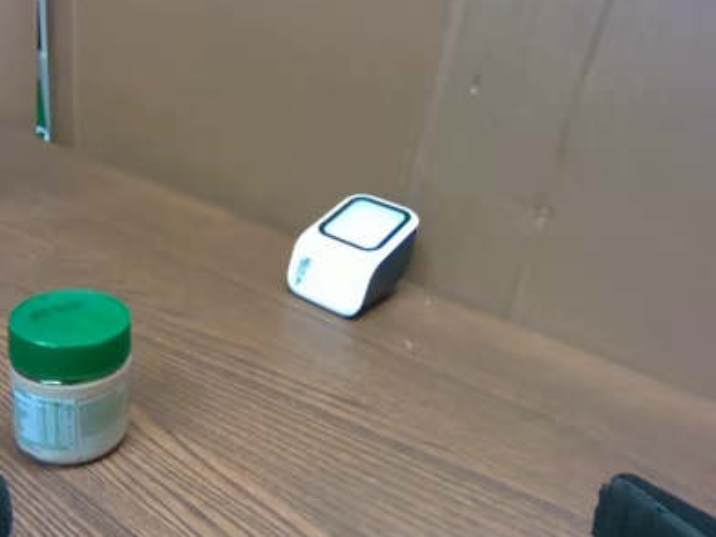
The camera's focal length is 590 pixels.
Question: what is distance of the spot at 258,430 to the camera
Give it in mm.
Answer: around 397 mm

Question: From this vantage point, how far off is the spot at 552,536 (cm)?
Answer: around 36.3 cm

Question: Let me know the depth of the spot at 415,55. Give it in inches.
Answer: around 25.0 in

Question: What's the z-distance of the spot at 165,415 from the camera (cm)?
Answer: around 39.1 cm

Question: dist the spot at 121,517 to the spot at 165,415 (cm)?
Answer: around 9.1 cm

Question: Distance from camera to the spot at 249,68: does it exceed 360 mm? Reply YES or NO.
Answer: YES

